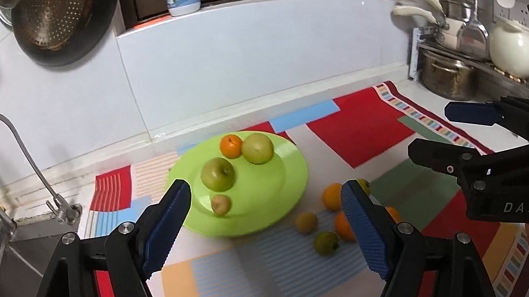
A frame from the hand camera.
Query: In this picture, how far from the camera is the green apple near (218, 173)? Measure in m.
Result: That's 0.298 m.
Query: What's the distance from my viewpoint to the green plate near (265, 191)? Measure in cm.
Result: The green plate near (265, 191) sits about 30.8 cm away.
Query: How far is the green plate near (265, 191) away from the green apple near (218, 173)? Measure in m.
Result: That's roughly 0.070 m.
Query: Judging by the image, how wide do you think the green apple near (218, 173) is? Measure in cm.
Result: Close to 5.0 cm.
